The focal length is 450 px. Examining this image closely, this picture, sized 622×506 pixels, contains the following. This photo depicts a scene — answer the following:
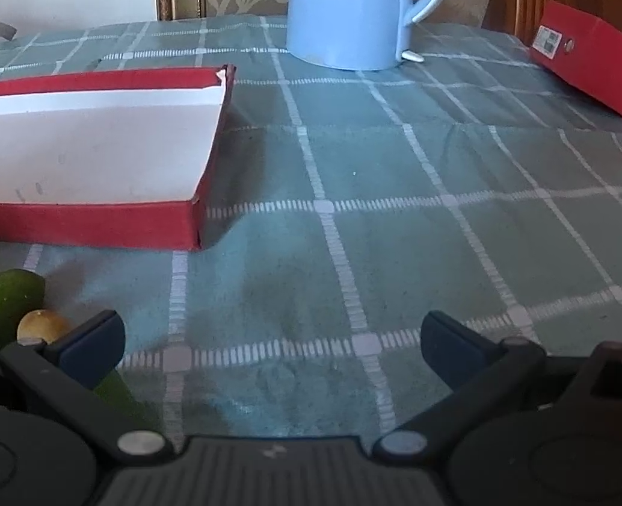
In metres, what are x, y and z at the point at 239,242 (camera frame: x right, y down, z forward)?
(-0.040, -0.006, 0.253)

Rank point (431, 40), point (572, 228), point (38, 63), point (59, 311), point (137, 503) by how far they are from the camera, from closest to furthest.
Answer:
1. point (137, 503)
2. point (59, 311)
3. point (572, 228)
4. point (38, 63)
5. point (431, 40)

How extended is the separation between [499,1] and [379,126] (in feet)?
2.017

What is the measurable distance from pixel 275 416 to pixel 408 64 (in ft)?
1.517

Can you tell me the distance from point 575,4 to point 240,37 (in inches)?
27.90

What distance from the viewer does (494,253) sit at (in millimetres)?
264

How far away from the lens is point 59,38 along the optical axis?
0.532m

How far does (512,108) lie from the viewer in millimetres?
440

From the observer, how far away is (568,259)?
0.868ft

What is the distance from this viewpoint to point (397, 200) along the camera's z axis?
0.295 meters

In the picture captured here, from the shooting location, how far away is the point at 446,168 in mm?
330

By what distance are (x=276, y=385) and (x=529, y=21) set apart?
826 mm

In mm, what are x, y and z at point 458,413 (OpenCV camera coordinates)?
(24, 27, 68)

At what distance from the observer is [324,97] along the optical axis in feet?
1.351

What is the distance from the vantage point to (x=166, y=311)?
0.697ft

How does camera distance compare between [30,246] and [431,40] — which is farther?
[431,40]

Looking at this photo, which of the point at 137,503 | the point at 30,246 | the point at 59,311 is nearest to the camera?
the point at 137,503

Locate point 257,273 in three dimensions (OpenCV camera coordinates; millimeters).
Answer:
(-29, 11, 238)

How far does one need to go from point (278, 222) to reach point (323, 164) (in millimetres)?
76

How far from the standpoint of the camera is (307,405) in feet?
0.601

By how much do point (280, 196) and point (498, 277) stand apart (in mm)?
147

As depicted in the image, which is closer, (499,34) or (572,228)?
(572,228)

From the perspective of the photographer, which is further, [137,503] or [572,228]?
[572,228]
